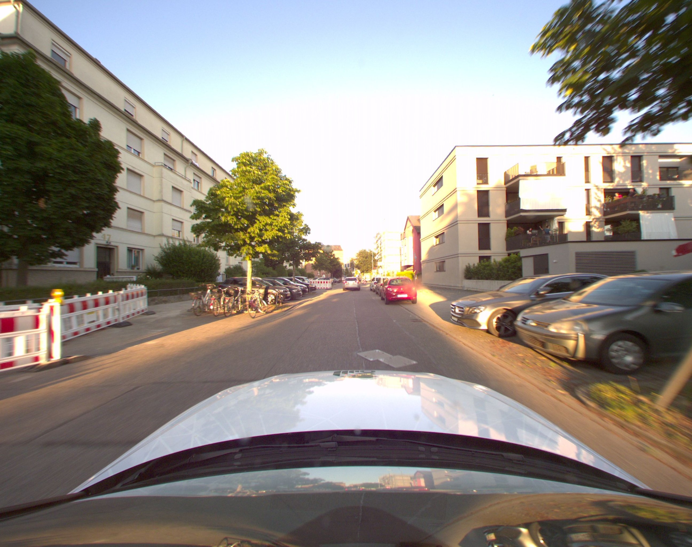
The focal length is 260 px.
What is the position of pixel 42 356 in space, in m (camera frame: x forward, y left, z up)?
(4.72, 5.62, -1.52)

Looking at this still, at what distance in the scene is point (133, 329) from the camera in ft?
26.3

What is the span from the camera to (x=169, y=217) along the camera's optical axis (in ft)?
76.4

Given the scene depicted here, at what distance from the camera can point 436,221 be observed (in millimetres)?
28475

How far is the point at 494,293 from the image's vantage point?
701 cm

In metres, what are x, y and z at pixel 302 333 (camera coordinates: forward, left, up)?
(7.19, 1.34, -1.70)

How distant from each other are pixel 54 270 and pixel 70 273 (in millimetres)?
945

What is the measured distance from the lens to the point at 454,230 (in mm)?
23661

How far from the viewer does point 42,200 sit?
1045cm

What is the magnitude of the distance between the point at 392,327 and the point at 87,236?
43.5 ft

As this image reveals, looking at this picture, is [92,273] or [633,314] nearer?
[633,314]

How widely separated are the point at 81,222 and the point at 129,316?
535 centimetres

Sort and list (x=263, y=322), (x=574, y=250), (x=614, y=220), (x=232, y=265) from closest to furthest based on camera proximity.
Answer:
1. (x=263, y=322)
2. (x=574, y=250)
3. (x=614, y=220)
4. (x=232, y=265)

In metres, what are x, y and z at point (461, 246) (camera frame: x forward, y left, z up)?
(22.79, -9.75, 2.22)

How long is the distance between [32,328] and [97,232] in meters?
9.83

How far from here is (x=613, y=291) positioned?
4490 millimetres

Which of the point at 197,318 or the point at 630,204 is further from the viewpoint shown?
the point at 630,204

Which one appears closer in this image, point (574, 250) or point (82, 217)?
point (82, 217)

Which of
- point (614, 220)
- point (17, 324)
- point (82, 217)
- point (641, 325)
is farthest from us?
point (614, 220)

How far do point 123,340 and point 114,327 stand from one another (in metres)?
1.91

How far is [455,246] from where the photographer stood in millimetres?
23383

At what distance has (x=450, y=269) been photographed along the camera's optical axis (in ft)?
81.2

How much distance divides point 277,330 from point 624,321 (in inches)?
292
